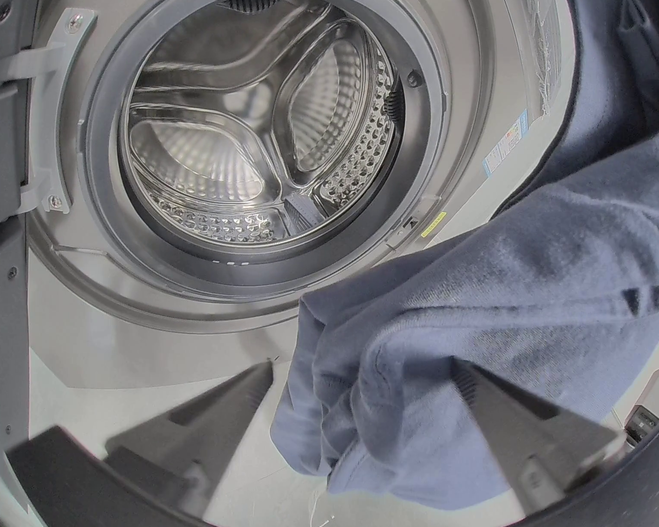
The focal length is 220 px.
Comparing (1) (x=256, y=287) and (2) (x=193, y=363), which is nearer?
(1) (x=256, y=287)

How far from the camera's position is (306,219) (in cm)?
45.2

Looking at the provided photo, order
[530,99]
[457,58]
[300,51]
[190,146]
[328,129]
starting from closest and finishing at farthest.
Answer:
[457,58], [530,99], [300,51], [190,146], [328,129]

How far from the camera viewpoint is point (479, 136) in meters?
0.217

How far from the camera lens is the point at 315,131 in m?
0.430

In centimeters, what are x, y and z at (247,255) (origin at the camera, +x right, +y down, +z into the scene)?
(-11.6, -1.0, 31.3)

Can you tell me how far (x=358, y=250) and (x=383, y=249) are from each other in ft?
0.168

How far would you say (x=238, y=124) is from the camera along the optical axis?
35.7cm

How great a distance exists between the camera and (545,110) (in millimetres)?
198

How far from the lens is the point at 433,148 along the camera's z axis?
208 mm

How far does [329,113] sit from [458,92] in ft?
1.018

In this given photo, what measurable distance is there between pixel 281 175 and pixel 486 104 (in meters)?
0.428

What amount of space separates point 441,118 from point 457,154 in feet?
0.255

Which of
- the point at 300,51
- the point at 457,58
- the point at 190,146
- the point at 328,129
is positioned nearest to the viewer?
the point at 457,58

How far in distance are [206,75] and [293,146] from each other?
221mm

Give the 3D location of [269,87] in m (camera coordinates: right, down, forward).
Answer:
(-0.114, -0.304, 0.319)

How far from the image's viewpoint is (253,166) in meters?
0.447

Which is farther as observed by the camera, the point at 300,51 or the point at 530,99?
the point at 300,51

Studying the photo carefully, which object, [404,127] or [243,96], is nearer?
[404,127]

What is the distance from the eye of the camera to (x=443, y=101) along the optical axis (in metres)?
0.162

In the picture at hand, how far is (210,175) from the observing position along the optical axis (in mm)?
400

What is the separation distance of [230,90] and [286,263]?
0.307m

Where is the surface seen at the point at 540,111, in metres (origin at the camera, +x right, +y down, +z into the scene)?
(0.333, -0.244, 0.211)
